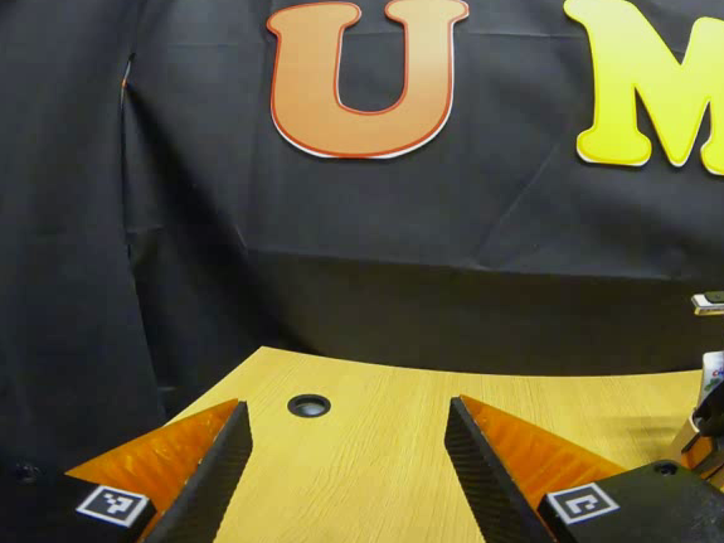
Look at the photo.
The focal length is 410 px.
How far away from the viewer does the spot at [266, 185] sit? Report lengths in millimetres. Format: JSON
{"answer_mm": 552}
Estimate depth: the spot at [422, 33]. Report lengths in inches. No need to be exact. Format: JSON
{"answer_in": 19}
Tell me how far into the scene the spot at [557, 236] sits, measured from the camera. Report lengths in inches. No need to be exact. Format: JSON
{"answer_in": 19}
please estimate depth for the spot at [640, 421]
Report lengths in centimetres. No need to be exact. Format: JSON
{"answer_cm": 38}
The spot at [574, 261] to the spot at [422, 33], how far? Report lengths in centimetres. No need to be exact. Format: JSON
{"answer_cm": 43}
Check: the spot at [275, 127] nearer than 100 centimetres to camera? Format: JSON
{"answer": true}
